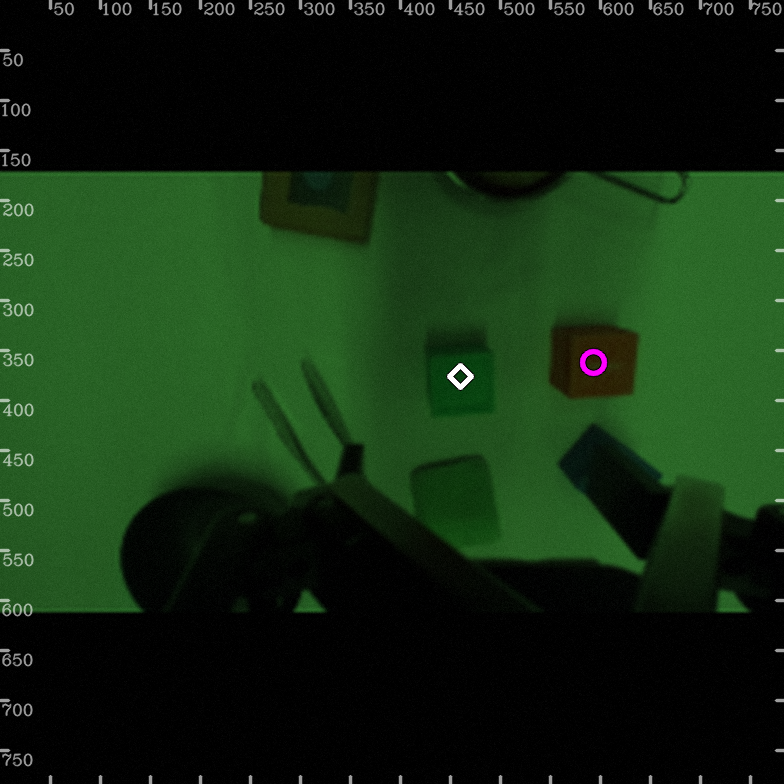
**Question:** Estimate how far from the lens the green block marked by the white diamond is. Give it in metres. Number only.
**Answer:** 0.371

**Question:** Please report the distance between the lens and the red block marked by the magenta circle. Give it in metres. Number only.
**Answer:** 0.363

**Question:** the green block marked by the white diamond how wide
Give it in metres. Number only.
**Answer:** 0.055

